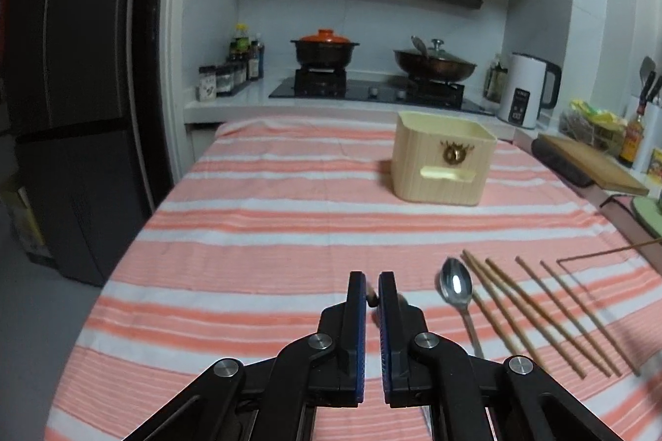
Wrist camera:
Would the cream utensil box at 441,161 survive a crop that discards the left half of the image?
yes
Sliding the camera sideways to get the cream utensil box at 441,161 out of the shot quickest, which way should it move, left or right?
left
